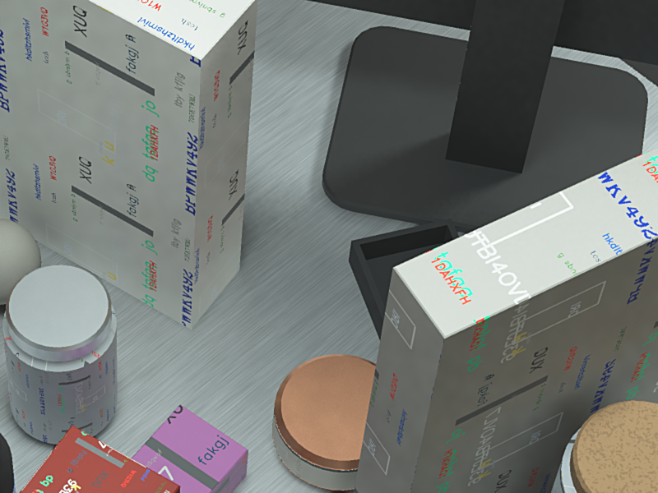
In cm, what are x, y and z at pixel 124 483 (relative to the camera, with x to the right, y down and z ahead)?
(-10.7, 12.4, 108.4)

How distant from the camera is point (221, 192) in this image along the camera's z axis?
1294mm

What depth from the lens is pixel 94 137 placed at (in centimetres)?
127.2

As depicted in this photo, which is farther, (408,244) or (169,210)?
(408,244)

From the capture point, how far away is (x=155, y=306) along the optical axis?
54.37 inches

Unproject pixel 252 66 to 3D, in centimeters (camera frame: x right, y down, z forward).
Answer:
(-4.6, -10.7, 123.1)

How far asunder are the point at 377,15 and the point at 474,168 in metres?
0.163

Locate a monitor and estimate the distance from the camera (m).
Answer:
(491, 127), 1.426 m

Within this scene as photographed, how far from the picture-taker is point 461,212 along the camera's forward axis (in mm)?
1437

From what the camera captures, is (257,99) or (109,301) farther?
(257,99)

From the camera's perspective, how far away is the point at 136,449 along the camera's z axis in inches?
52.01

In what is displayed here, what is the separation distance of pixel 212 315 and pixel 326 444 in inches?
5.59

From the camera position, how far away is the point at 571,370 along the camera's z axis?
1173mm

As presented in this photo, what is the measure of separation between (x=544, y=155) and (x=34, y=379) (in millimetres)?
422

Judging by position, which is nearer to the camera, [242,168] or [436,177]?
[242,168]

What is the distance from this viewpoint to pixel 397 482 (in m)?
1.195

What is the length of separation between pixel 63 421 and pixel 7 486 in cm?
14.2

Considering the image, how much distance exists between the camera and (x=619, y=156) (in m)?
1.476

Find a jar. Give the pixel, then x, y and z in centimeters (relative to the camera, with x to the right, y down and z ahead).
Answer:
(61,352), at (-15.9, 6.3, 122.9)
